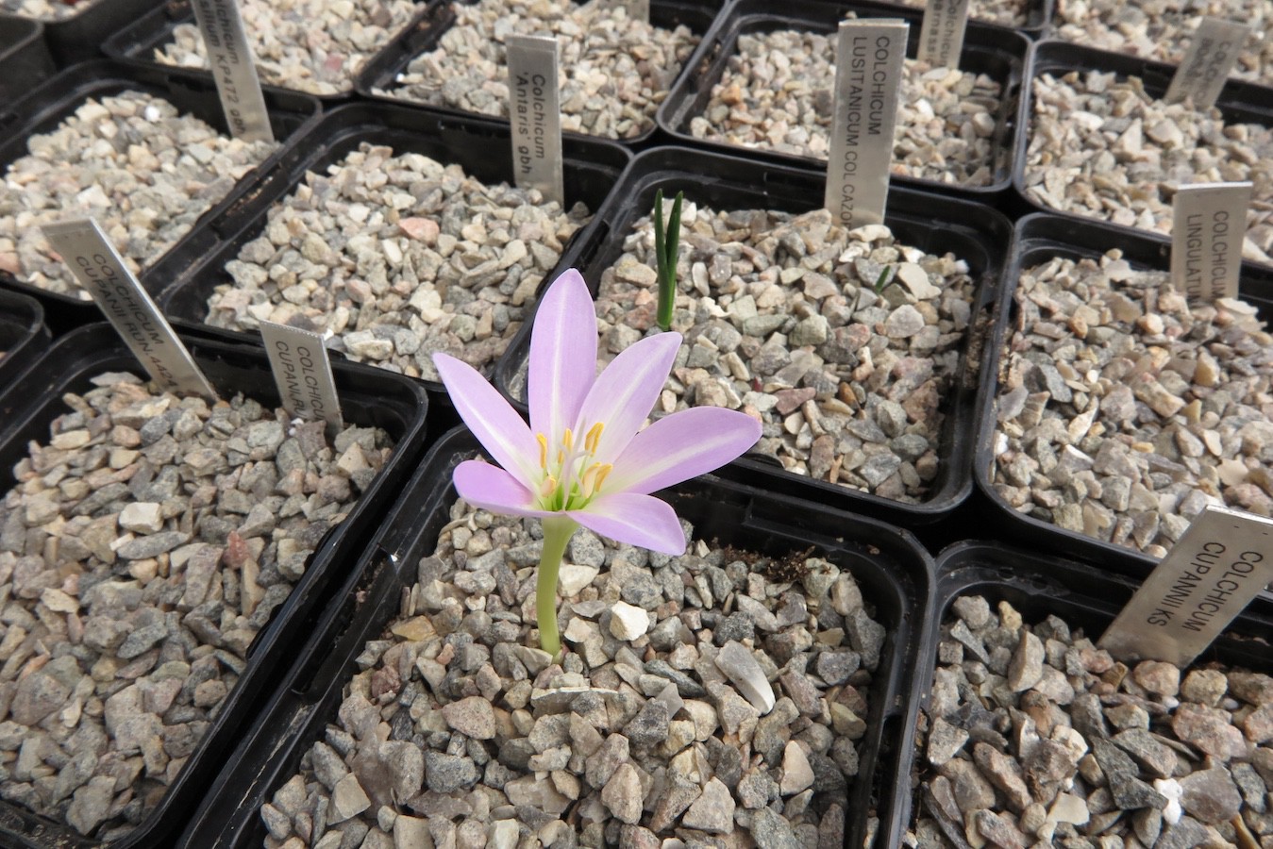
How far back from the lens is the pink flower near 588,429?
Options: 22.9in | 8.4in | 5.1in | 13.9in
8.4in
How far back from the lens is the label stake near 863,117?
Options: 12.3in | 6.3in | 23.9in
12.3in
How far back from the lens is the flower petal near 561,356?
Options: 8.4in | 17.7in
8.4in
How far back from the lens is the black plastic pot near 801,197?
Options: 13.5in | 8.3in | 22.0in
13.5in
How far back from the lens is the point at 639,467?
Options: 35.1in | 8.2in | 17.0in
8.2in
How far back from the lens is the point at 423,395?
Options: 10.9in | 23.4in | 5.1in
10.9in
